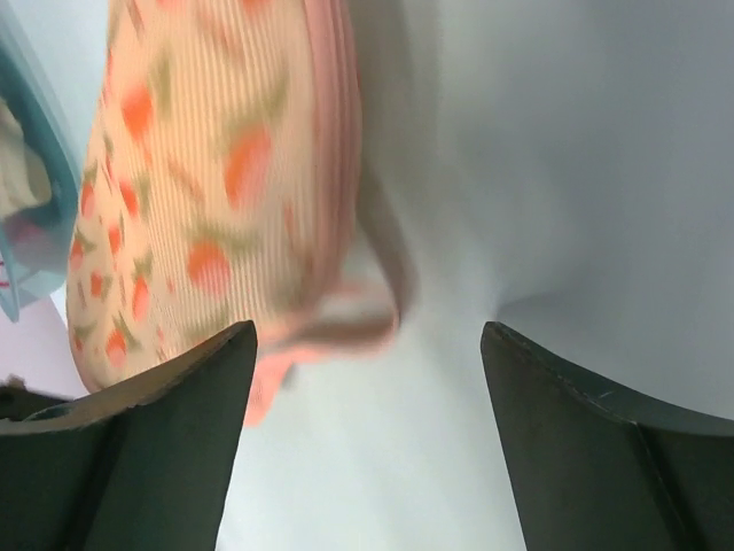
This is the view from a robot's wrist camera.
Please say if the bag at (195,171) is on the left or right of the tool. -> left
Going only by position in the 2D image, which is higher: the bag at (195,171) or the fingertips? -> the bag at (195,171)
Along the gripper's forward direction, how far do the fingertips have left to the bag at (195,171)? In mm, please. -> 55 mm
